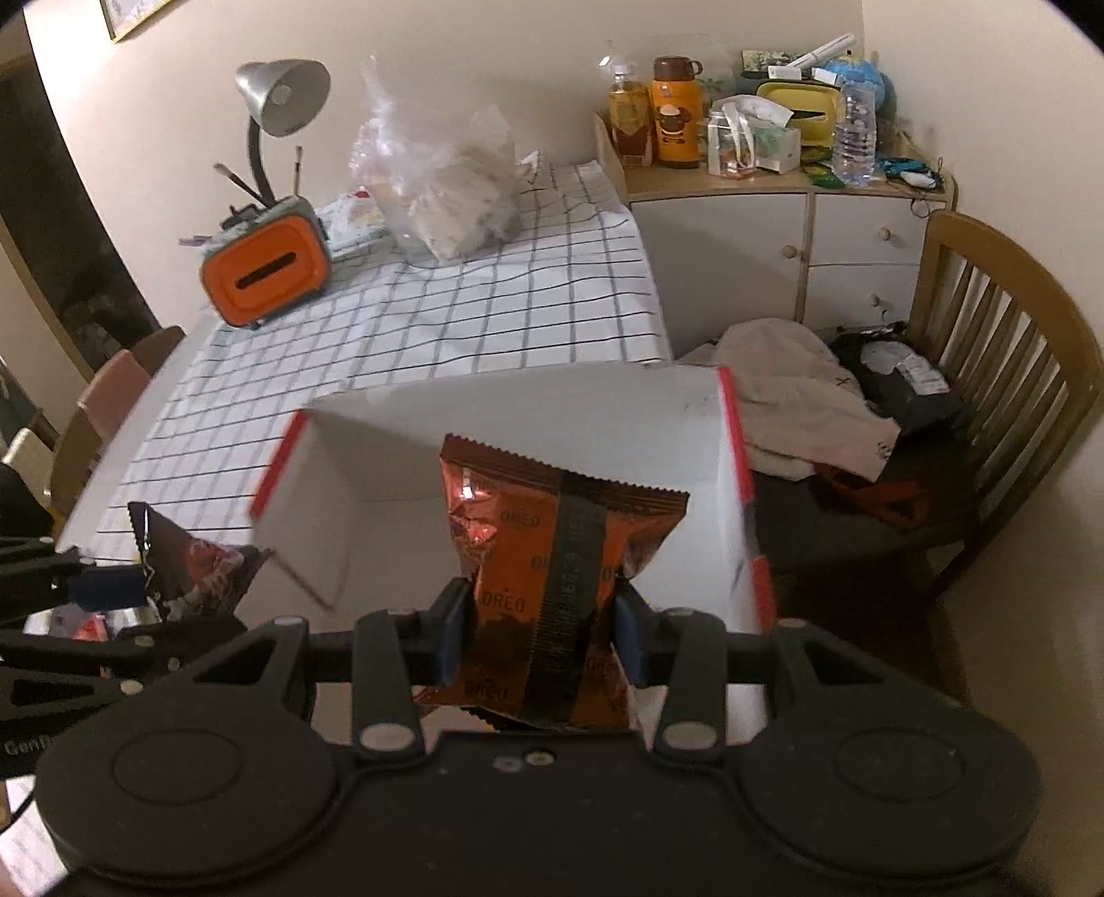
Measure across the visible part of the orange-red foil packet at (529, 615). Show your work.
Actual span: about 6.6 cm
Edges: (505, 715), (566, 471)
Apparent span = sqrt((566 - 505)^2 + (715 - 471)^2) = 252 px
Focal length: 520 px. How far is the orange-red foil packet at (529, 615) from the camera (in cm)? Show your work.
Depth = focal length * actual span / apparent span = 520 * 6.6 / 252 = 13.6 cm
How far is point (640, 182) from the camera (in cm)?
69.1
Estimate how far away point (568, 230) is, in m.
0.663
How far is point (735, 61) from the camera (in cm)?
69.7
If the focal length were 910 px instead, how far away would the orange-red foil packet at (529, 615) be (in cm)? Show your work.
Depth = focal length * actual span / apparent span = 910 * 6.6 / 252 = 23.8 cm
